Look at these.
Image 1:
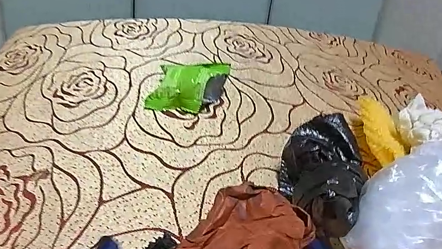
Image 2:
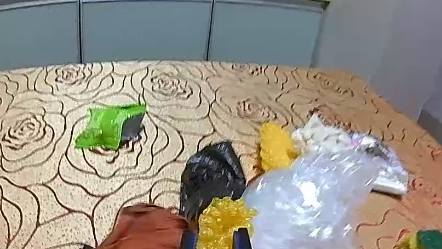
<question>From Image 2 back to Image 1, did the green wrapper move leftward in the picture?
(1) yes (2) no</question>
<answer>2</answer>
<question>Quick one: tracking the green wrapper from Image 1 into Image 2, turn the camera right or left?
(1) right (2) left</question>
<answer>2</answer>
